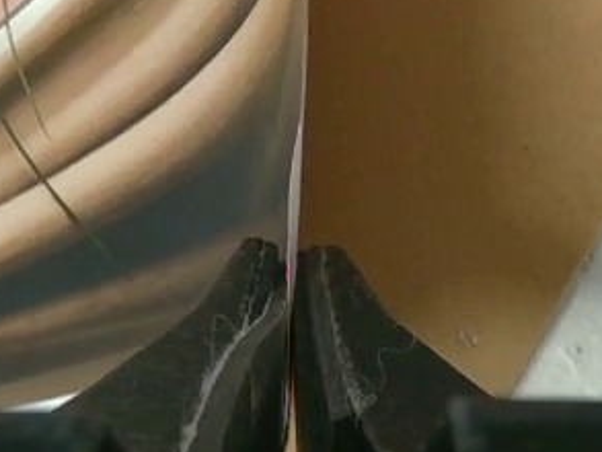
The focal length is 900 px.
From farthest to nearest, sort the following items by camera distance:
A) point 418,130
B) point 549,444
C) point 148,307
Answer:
1. point 148,307
2. point 418,130
3. point 549,444

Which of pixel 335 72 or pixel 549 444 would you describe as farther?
pixel 335 72

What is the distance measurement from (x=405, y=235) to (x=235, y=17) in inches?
2.56

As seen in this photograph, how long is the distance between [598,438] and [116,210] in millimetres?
228

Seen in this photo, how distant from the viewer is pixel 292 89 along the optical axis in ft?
0.663

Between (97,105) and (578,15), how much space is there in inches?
5.53

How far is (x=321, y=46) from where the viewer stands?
196 millimetres

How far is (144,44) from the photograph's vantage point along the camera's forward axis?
0.230 m

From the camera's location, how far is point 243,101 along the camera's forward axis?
8.34 inches

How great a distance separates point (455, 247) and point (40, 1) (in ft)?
0.481

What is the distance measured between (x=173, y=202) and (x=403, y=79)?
0.260ft

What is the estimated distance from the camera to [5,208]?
290 mm

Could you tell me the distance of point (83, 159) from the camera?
10.13 inches

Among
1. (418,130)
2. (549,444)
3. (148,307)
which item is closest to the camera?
(549,444)

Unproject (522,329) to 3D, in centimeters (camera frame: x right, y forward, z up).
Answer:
(4.4, 17.9, -2.0)

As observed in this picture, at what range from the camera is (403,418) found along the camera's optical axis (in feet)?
0.255

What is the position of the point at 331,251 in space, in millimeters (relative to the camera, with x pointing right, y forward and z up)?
(5, 135, -4)

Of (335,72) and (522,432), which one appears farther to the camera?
(335,72)

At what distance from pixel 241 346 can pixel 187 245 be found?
5.36 inches

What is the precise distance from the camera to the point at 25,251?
11.27 inches

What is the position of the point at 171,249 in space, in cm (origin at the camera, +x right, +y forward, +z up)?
(-3.4, 24.0, -0.6)

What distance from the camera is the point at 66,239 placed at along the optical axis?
0.270 meters

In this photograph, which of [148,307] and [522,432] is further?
[148,307]
